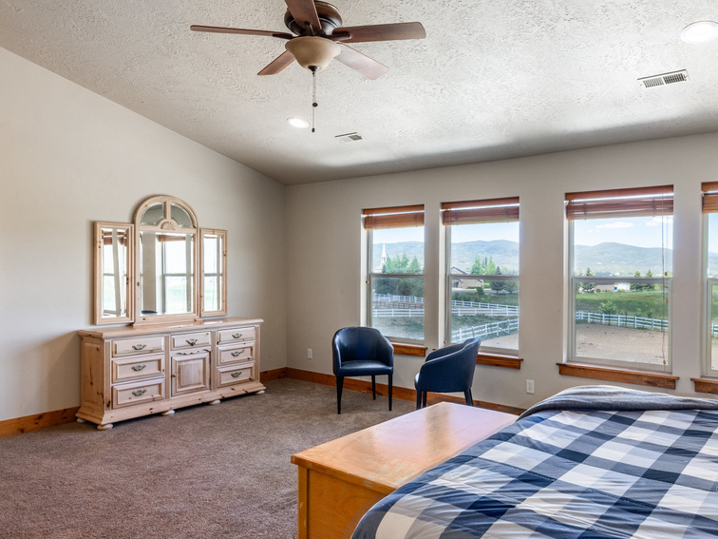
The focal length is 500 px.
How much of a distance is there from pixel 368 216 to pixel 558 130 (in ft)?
8.13

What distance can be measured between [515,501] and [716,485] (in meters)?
0.62

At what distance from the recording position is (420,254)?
5.42 meters

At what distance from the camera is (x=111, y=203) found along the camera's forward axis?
4999 mm

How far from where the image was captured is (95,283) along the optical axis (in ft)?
16.1

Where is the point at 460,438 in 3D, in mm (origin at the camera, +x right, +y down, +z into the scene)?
(470, 776, 2304)

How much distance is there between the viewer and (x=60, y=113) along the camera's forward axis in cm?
463

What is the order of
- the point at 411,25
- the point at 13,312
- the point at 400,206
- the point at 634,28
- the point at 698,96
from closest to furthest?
the point at 411,25 → the point at 634,28 → the point at 698,96 → the point at 13,312 → the point at 400,206

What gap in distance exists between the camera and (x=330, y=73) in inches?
144

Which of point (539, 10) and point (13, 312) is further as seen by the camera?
point (13, 312)

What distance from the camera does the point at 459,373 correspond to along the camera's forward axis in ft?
13.4

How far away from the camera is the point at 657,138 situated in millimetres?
3799

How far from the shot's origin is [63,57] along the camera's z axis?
4239mm

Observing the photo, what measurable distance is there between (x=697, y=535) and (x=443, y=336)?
4066mm

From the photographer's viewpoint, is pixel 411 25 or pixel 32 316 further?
pixel 32 316

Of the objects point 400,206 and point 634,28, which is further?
point 400,206

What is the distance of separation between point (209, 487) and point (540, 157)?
12.2ft

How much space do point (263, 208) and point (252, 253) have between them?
0.59 metres

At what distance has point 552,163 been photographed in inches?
172

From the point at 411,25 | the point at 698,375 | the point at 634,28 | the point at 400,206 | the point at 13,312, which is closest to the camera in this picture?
the point at 411,25

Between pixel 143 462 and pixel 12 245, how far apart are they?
217cm

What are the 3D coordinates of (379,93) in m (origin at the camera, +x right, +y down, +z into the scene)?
(0.16, -1.35, 3.82)

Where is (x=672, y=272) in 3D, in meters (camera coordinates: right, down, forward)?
(2.49, 0.02, 3.78)
